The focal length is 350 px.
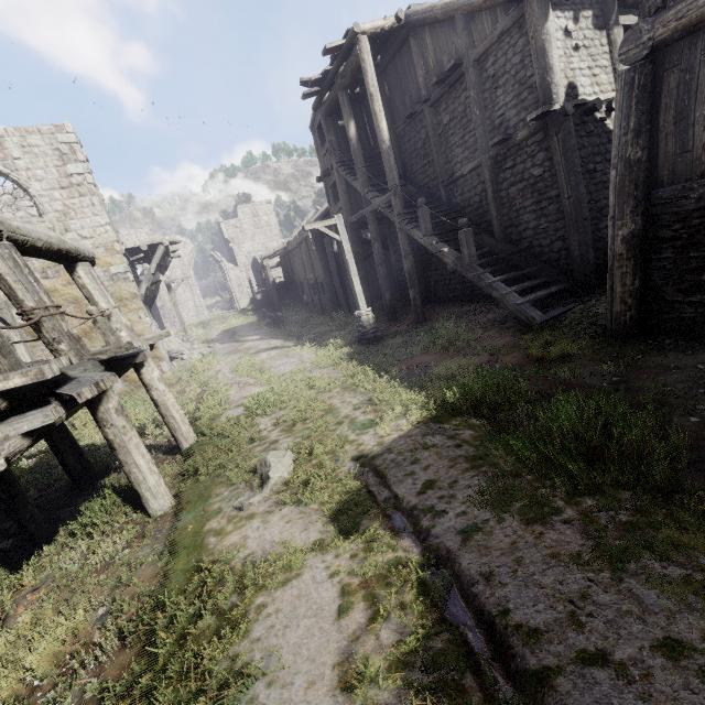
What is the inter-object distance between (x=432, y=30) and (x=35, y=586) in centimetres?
1754

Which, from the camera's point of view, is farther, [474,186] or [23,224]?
[474,186]

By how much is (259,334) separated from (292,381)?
12.1m

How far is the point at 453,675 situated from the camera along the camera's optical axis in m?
2.29

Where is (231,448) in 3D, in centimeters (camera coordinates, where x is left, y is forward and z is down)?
(222, 650, 178)

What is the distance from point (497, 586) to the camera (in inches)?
109

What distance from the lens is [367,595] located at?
3.02 metres

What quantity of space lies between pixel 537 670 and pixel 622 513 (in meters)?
1.61

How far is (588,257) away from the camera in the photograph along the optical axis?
31.6 feet

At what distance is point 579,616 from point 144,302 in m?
19.6

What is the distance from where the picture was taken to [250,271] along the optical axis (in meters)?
41.0

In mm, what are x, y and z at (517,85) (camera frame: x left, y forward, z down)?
(-4643, 9938, -7531)

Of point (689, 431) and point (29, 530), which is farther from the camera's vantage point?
point (29, 530)

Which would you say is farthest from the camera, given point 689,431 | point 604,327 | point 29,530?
point 604,327

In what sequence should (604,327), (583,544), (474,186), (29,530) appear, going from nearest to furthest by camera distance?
(583,544) < (29,530) < (604,327) < (474,186)

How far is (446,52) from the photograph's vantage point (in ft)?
38.9

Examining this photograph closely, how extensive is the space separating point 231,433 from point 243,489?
273cm

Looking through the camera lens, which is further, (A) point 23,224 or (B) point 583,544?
(A) point 23,224

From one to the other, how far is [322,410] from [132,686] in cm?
512

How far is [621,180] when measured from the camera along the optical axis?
6.16 meters

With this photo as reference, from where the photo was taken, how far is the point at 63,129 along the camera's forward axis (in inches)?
565

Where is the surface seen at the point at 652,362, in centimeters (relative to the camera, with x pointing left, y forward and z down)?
(-493, 579, 17)

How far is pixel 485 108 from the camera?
36.4 feet
